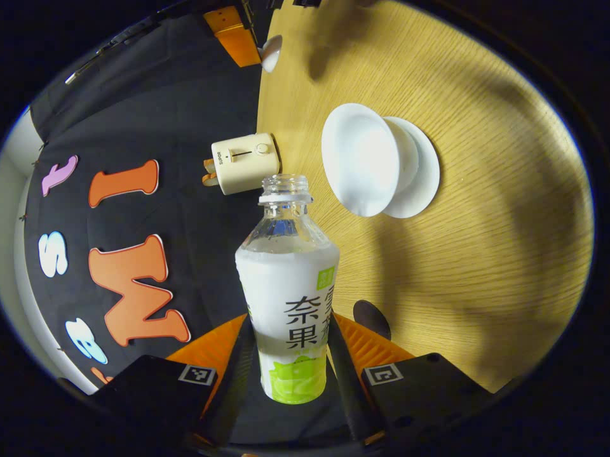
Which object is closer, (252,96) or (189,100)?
(189,100)

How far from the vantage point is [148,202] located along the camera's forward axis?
1.671ft

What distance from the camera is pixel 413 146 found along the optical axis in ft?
0.380

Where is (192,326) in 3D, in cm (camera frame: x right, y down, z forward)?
(-32.3, 32.9, 46.4)

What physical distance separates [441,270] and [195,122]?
870mm

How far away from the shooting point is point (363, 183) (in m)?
0.166

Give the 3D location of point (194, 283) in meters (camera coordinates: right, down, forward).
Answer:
(-0.321, 0.184, 0.513)

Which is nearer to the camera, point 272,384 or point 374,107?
point 272,384

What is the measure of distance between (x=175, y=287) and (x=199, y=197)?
0.336 meters

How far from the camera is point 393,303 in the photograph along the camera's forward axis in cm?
20.8

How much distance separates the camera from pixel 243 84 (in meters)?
0.630

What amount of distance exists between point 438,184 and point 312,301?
123 millimetres

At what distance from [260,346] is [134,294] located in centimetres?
60.1

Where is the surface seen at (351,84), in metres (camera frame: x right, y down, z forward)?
(0.056, -0.179, 0.165)

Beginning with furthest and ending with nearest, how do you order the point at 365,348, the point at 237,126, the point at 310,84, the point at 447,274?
the point at 237,126
the point at 310,84
the point at 447,274
the point at 365,348

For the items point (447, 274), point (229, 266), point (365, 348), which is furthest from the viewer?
point (229, 266)

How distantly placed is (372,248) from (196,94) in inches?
35.86

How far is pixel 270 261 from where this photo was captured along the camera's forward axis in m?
0.089

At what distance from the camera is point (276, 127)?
0.442 metres

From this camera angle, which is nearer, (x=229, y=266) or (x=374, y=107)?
(x=374, y=107)

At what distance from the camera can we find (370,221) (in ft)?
0.740

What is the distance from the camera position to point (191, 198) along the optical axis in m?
0.584

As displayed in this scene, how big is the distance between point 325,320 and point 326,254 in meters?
0.047
